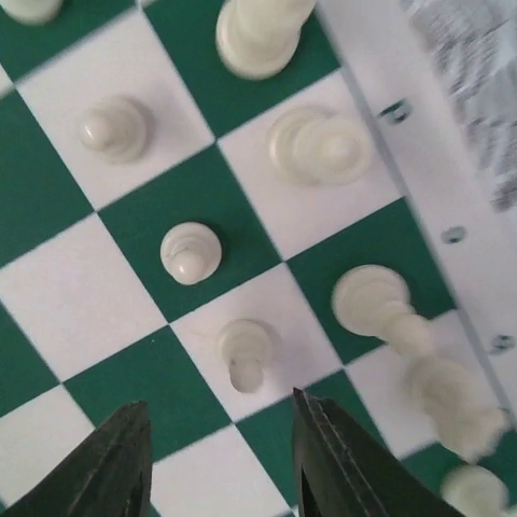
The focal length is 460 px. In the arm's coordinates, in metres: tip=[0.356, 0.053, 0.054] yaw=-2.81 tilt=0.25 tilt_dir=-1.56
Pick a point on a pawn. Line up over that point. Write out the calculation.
Pawn: pixel (114, 123)
Spot straight below the gripper: (223, 357)
Gap right in the image ≈ -0.024 m
Gap up in the image ≈ 0.063 m
Image right, in the arm's axes = (cos(yaw), sin(yaw)) = (cos(-2.81), sin(-2.81)) = (-0.946, -0.326)
Image up, in the arm's axes = (-sin(yaw), cos(yaw)) = (0.326, -0.946)
Move = gap right * image right + gap up * image up = -0.024 * (-0.946, -0.326) + 0.063 * (0.326, -0.946) = (0.043, -0.052) m
Target = tip + move = (0.356, 0.053) + (0.043, -0.052) = (0.399, 0.001) m
Distance to move = sqrt(0.043^2 + (-0.052)^2) = 0.067 m
Lined up to begin with (within 0.02 m)? 0.067 >= 0.02, so no
